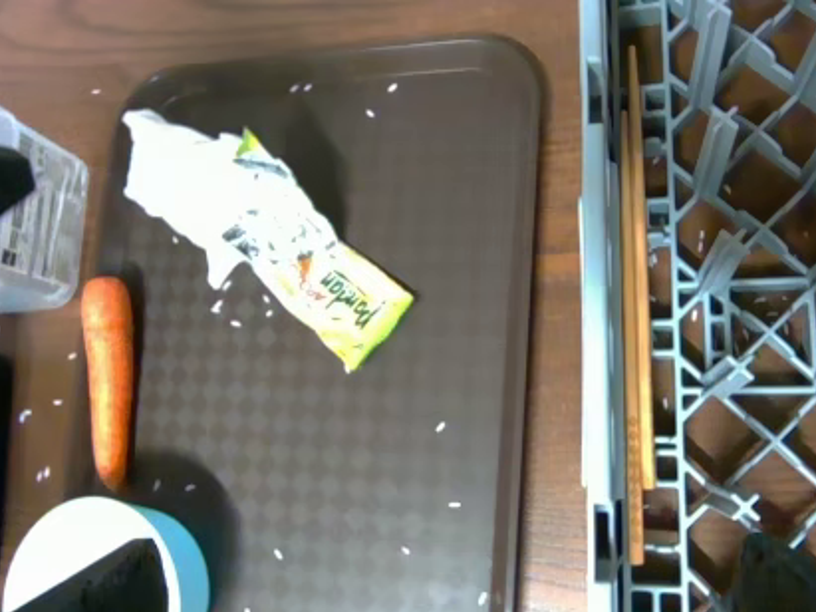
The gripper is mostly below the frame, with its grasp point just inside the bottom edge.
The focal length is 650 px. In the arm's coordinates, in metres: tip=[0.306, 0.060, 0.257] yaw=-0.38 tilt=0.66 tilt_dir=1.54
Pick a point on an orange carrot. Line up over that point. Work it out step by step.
Orange carrot: pixel (106, 299)
Where the gripper would land: (581, 508)
Error right in the image ~ -0.294 m
Error up in the image ~ 0.128 m
Image right, in the arm's axes = (cos(yaw), sin(yaw)) = (cos(-0.38), sin(-0.38)) = (0.929, -0.371)
Image up, in the arm's axes = (-sin(yaw), cos(yaw)) = (0.371, 0.929)
Move = error right * image right + error up * image up = -0.294 * (0.929, -0.371) + 0.128 * (0.371, 0.929) = (-0.226, 0.228) m
Goal = tip + move = (0.306, 0.060) + (-0.226, 0.228) = (0.080, 0.288) m
Length of the move = sqrt((-0.226)**2 + 0.228**2) = 0.321 m
Already lined up (within 0.02 m)? 0.321 >= 0.02, so no
